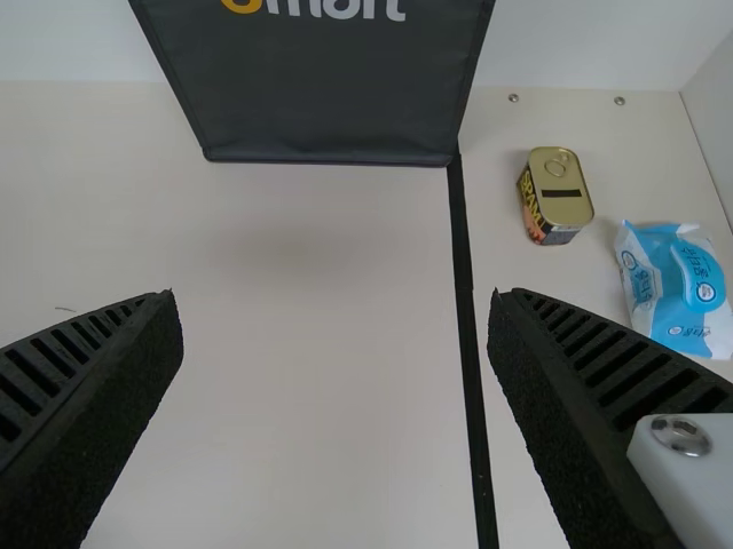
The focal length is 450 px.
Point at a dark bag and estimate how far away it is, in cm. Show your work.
Position in the image: (322, 103)
Edges: (170, 84), (471, 84)
Apparent size = 471 − 170 = 301 px
Physical size ≈ 29.7 cm
Depth = focal length × physical size / apparent size = 450 × 29.7 / 301 = 44.4 cm
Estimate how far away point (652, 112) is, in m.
0.587
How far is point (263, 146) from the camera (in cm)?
52.7
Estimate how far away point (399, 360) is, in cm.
44.1
